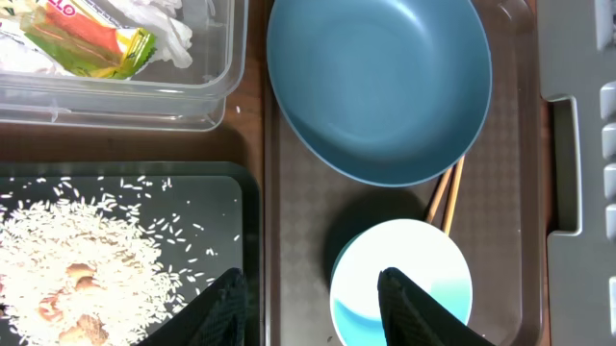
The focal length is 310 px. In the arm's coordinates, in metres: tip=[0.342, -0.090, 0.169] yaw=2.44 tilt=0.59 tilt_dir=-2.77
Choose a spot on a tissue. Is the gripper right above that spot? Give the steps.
Tissue: at (158, 19)
Going straight down, the gripper lands at: (246, 224)
Error right in the image ~ -0.064 m
Error up in the image ~ 0.137 m
Image right, in the arm's axes = (cos(yaw), sin(yaw)) = (cos(2.44), sin(2.44)) = (-0.764, 0.645)
Image up, in the arm's axes = (-sin(yaw), cos(yaw)) = (-0.645, -0.764)
Move = error right * image right + error up * image up = -0.064 * (-0.764, 0.645) + 0.137 * (-0.645, -0.764) = (-0.039, -0.146) m
Goal = tip + move = (0.342, -0.090) + (-0.039, -0.146) = (0.303, -0.236) m
Length of the move = sqrt((-0.039)**2 + (-0.146)**2) = 0.151 m
Lined up (within 0.02 m)? 0.151 >= 0.02, so no
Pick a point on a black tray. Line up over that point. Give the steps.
Black tray: at (248, 208)
Going straight down, the gripper lands at: (246, 224)
Error right in the image ~ 0.002 m
Error up in the image ~ 0.013 m
Image right, in the arm's axes = (cos(yaw), sin(yaw)) = (cos(2.44), sin(2.44)) = (-0.764, 0.645)
Image up, in the arm's axes = (-sin(yaw), cos(yaw)) = (-0.645, -0.764)
Move = error right * image right + error up * image up = 0.002 * (-0.764, 0.645) + 0.013 * (-0.645, -0.764) = (-0.010, -0.009) m
Goal = tip + move = (0.342, -0.090) + (-0.010, -0.009) = (0.332, -0.099) m
Length of the move = sqrt((-0.010)**2 + (-0.009)**2) = 0.013 m
Lined up already (within 0.02 m)? 0.013 < 0.02, so yes
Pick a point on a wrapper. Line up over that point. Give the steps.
Wrapper: at (87, 38)
Going straight down, the gripper lands at: (246, 224)
Error right in the image ~ -0.099 m
Error up in the image ~ 0.114 m
Image right, in the arm's axes = (cos(yaw), sin(yaw)) = (cos(2.44), sin(2.44)) = (-0.764, 0.645)
Image up, in the arm's axes = (-sin(yaw), cos(yaw)) = (-0.645, -0.764)
Move = error right * image right + error up * image up = -0.099 * (-0.764, 0.645) + 0.114 * (-0.645, -0.764) = (0.002, -0.151) m
Goal = tip + move = (0.342, -0.090) + (0.002, -0.151) = (0.344, -0.241) m
Length of the move = sqrt(0.002**2 + (-0.151)**2) = 0.151 m
Lined up already (within 0.02 m)? 0.151 >= 0.02, so no
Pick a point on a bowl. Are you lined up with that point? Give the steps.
Bowl: at (404, 247)
Going straight down, the gripper lands at: (246, 224)
Error right in the image ~ 0.142 m
Error up in the image ~ -0.024 m
Image right, in the arm's axes = (cos(yaw), sin(yaw)) = (cos(2.44), sin(2.44)) = (-0.764, 0.645)
Image up, in the arm's axes = (-sin(yaw), cos(yaw)) = (-0.645, -0.764)
Move = error right * image right + error up * image up = 0.142 * (-0.764, 0.645) + (-0.024) * (-0.645, -0.764) = (-0.093, 0.110) m
Goal = tip + move = (0.342, -0.090) + (-0.093, 0.110) = (0.249, 0.020) m
Length of the move = sqrt((-0.093)**2 + 0.110**2) = 0.144 m
Lined up (within 0.02 m)? 0.144 >= 0.02, so no
